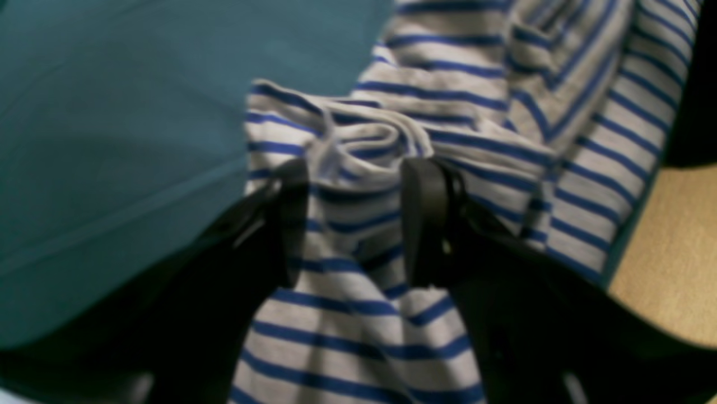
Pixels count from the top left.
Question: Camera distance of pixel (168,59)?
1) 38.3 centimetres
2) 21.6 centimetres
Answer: 2

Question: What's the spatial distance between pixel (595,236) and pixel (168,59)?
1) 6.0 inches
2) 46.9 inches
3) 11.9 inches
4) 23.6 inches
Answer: 3

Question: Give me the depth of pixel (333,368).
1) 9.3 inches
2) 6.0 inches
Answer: 2

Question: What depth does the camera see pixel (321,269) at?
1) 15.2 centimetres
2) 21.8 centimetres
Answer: 1

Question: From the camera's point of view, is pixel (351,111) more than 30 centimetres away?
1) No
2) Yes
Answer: 1

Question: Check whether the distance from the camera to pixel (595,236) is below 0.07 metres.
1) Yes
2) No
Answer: 2

